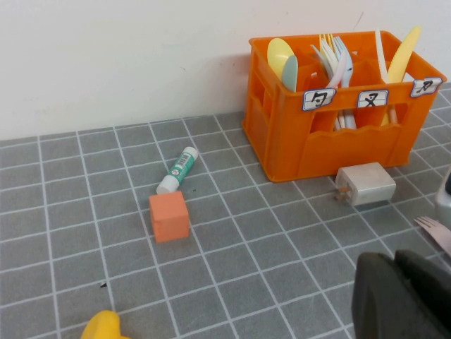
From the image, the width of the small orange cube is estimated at 38 millimetres.
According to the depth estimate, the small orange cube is 446 millimetres from the camera.
